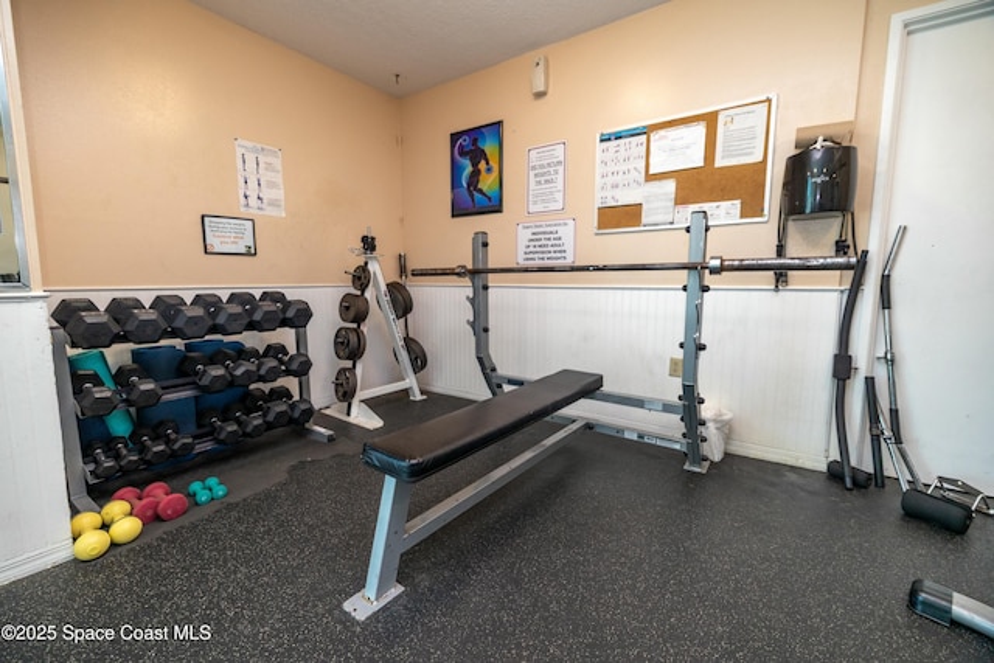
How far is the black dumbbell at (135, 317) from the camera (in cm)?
186.9
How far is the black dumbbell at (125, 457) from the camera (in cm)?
189.5
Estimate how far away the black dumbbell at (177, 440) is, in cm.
203.7
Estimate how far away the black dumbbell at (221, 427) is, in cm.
222.1
